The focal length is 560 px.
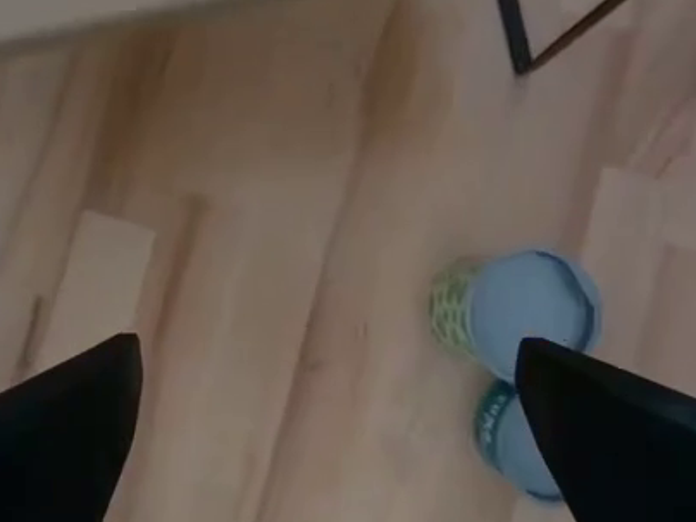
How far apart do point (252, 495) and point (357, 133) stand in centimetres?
20.8

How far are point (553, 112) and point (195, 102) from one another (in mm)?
203

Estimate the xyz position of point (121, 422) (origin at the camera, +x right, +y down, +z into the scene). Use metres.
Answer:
(-0.038, 0.027, 0.089)

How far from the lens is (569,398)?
0.10m

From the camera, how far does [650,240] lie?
0.34 m

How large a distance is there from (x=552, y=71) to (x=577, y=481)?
0.952ft

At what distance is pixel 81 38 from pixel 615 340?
308 millimetres

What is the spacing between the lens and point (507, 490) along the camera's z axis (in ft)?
1.05

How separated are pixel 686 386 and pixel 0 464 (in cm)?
36.6

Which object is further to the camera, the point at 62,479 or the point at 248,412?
the point at 248,412

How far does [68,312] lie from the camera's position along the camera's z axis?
0.943 ft

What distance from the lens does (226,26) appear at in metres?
0.31

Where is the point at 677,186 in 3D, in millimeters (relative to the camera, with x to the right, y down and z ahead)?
(189, -43, 340)

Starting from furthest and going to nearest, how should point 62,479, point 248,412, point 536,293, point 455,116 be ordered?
point 455,116 → point 248,412 → point 536,293 → point 62,479

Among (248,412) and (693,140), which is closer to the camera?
(248,412)

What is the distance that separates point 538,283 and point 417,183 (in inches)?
3.43

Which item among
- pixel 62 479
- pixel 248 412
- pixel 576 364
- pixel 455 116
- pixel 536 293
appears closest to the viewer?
pixel 62 479

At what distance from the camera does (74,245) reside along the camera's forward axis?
28.9cm

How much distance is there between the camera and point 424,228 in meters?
0.32

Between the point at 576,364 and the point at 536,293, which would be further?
the point at 536,293

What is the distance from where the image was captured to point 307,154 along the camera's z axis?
31.0 cm

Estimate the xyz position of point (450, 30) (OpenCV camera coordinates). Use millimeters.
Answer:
(57, -131, 324)

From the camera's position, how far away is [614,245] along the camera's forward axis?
1.094ft
